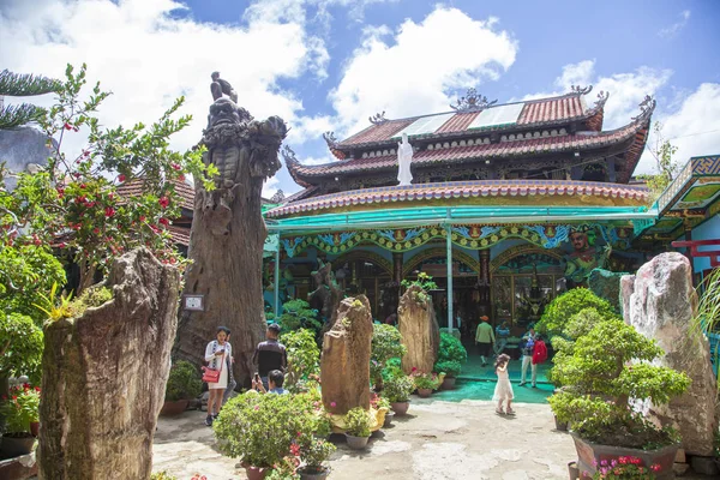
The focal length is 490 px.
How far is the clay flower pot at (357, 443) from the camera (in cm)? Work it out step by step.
Endpoints: (345, 436), (368, 439)
Actual size ≈ 25.5 cm
Size in the image = √((368 - 345)² + (439 - 436)²) = 23 px
Depth = focal length · actual size / size in the image = 490 · 25.5 / 23 = 543.3 cm
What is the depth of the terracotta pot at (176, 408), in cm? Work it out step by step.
Endpoints: (161, 409), (187, 406)
Actual size ≈ 34.0 cm
Size in the image = √((187 - 161)² + (409 - 406)²) = 26 px
Depth = focal length · actual size / size in the image = 490 · 34.0 / 26 = 640.8 cm
